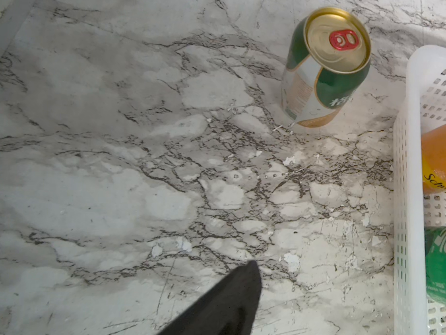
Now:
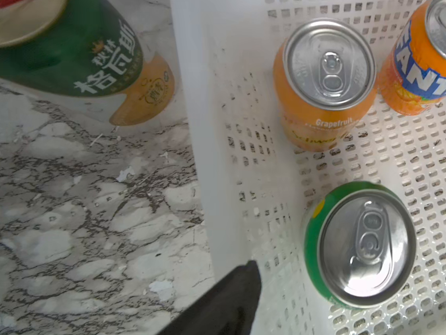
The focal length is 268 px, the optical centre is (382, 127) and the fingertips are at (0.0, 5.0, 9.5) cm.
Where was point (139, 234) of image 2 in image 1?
[287, 211]
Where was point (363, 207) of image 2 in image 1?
out of view
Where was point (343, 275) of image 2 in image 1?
out of view
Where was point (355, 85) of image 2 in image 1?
out of view
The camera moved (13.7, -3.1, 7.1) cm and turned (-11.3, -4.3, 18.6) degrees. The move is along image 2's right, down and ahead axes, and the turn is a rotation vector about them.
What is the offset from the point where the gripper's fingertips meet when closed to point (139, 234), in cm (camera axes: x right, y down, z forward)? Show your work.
In image 1: (287, 211)
Lens distortion: small
Corrected for the turn = (287, 211) rotated by (11.3, 4.3, -18.6) degrees = (334, 176)
Shift in x = 334 - 139 = 195 px
Pixels from centre = 334 - 382 = -48 px
Depth = (focal length * move right - pixels from centre * move ahead) / shift = (268 * 13.7 - (-48) * 7.1) / 195 = (3671.6 - (-340.8)) / 195 = 4012.4 / 195 = 20.6 cm
Right of the camera: about -18.7 cm
Down from the camera: about 7.7 cm
From the fingertips = (right, down, depth) - fingertips = (-18.7, 7.7, 20.6) - (0.0, 5.0, 9.5) = (-18.7, 2.7, 11.1) cm
If I closed now, would that point be between the fingertips? no
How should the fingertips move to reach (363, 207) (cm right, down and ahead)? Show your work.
In image 1: out of view, so can't triangulate
Depth by eye: about 14.4 cm
Right of the camera: about -1.0 cm
Down from the camera: about 4.0 cm
From the fingertips = (right, down, depth) - fingertips = (-1.0, 4.0, 14.4) - (0.0, 5.0, 9.5) = (-1.0, -1.0, 4.9) cm
If I closed now, would that point be between the fingertips? no
